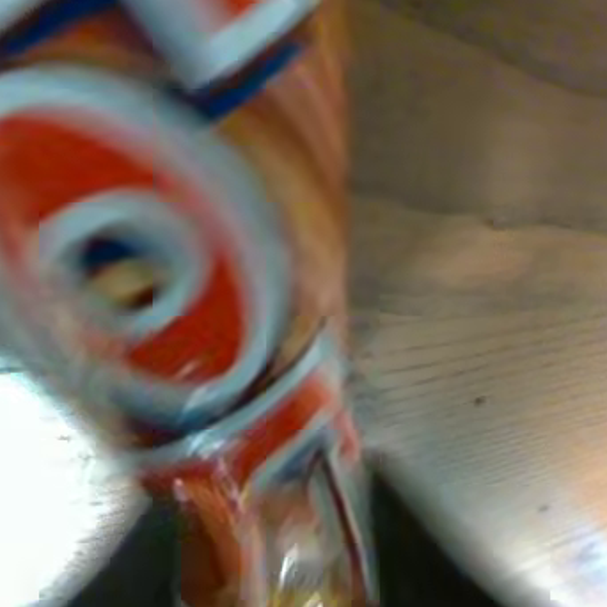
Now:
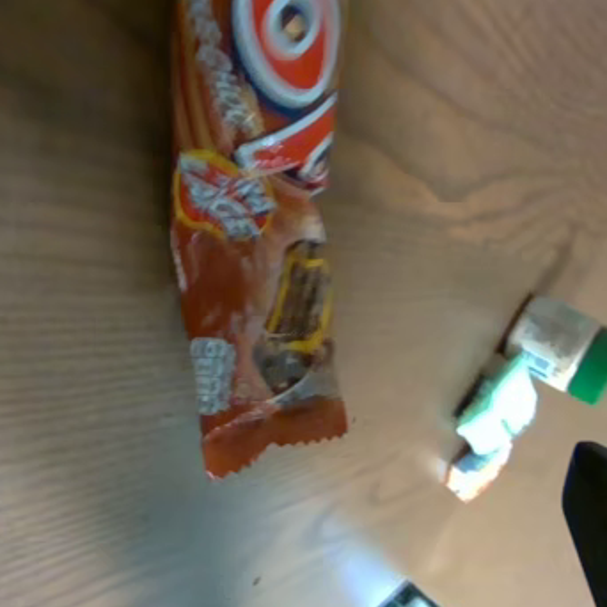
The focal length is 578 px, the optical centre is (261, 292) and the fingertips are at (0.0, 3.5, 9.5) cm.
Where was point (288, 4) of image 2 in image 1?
[85, 241]
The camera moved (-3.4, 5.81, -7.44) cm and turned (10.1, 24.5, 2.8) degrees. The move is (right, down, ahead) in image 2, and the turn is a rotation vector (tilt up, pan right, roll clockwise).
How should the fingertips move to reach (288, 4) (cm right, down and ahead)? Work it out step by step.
Match in image 1: (85, 241)
Lens distortion: small
With the camera's turn undone = (85, 241) rotated by (-10.1, -24.5, -2.8) degrees = (-251, 363)
Parallax in x = -251 - 288 = -539 px
Pixels from centre = -251 - 261 = -512 px
Depth = (focal length × move right - pixels from centre × move ahead) / parallax = (578 × (-3.4) - (-512) × (-7.44)) / (-539) = (-1965.2 - 3809.28) / (-539) = -5774.48 / (-539) = 10.7 cm
Right of the camera = (x - centre x) × depth / focal length = (288 - 261) × 10.7 / 578 = 0.5 cm
Down from the camera = (y - centre y) × depth / focal length = (4 - 292) × 10.7 / 578 = -5.3 cm
Offset = (right, down, depth) - fingertips = (0.5, -5.3, 10.7) - (0.0, 3.5, 9.5) = (0.5, -8.8, 1.2) cm
If I closed now, would that point be between the fingertips? no
